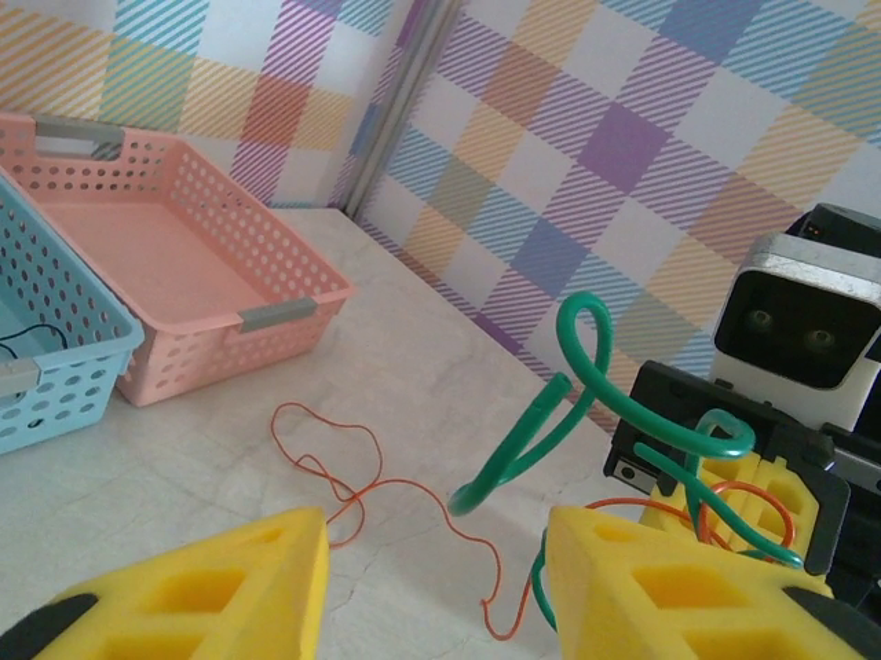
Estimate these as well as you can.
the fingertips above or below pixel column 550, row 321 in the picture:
below
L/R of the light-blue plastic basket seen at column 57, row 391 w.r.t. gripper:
left
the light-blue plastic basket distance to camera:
0.31 meters
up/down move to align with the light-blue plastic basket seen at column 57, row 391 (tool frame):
down by 0.09 meters
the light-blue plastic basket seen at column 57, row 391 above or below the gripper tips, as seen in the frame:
above
